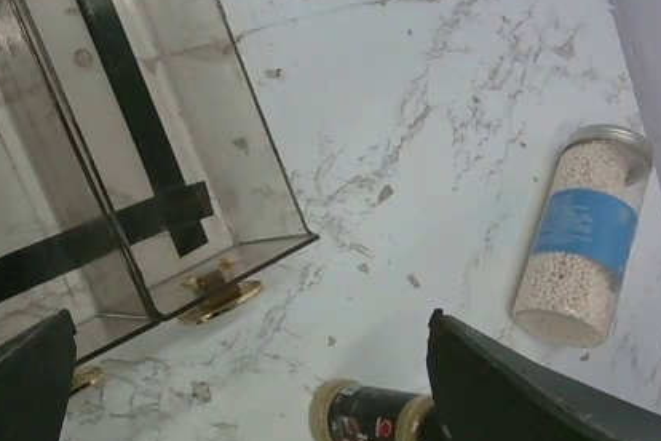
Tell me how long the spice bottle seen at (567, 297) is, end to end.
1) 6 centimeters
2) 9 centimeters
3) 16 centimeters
3
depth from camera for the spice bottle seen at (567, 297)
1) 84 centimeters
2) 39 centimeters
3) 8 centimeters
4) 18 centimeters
2
